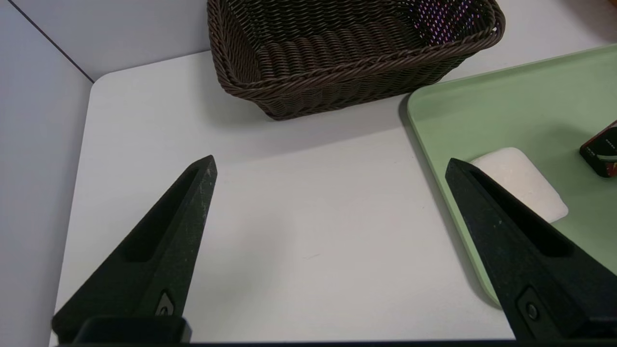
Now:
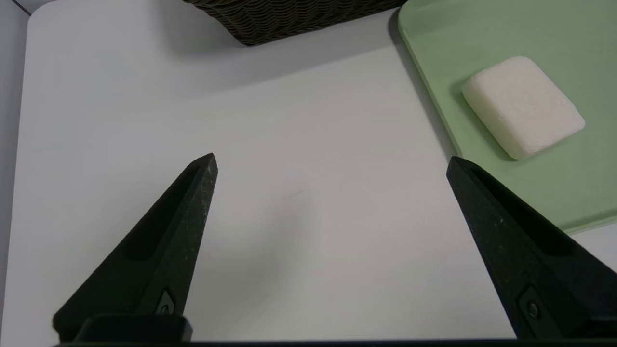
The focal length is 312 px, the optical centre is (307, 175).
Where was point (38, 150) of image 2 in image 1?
[90, 202]
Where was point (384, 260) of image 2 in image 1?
[390, 323]
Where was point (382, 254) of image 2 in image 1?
[389, 318]
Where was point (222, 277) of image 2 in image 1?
[245, 331]
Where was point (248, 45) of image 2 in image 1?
[276, 120]
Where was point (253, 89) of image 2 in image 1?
[279, 159]
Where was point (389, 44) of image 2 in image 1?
[399, 125]
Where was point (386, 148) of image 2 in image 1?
[394, 219]
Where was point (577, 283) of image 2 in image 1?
on the gripper
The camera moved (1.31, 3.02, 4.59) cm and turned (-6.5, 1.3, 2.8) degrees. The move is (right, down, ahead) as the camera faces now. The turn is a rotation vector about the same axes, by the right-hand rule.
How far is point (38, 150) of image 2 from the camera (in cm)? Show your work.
Match in image 1: (90, 202)
Lens distortion: small
Corrected for the turn = (90, 202) rotated by (6.5, -1.3, -2.8) degrees = (81, 178)
Disparity in x = 81 - 38 = 43 px
Pixels from centre = 81 - 307 = -226 px
Depth = (focal length * move right - pixels from centre * move ahead) / disparity = (312 * 1.31 - (-226) * 4.59) / 43 = (408.72 - (-1037.34)) / 43 = 1446.06 / 43 = 33.6 cm
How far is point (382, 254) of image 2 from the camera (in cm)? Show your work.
Match in image 1: (389, 318)
Lens distortion: small
Corrected for the turn = (389, 318) rotated by (6.5, -1.3, -2.8) degrees = (384, 273)
Disparity in y = 273 - 254 = 19 px
Pixels from centre = 273 - 175 = 98 px
Depth = (focal length * move down - pixels from centre * move ahead) / disparity = (312 * 3.02 - 98 * 4.59) / 19 = (942.24 - 449.82) / 19 = 492.42 / 19 = 25.9 cm
